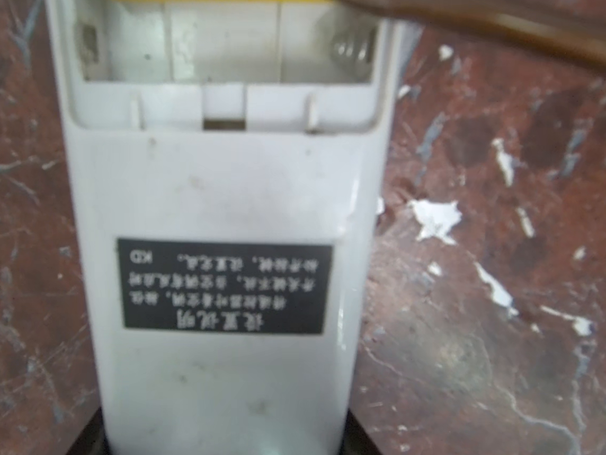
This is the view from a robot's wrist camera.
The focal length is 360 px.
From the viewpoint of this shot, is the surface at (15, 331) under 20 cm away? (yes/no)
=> yes
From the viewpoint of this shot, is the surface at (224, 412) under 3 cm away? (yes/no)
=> no
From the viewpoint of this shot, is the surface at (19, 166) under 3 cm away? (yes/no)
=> no
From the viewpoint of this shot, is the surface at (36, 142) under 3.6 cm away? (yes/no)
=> no
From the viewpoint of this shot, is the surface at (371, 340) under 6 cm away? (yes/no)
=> no
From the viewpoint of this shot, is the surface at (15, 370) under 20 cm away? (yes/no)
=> yes
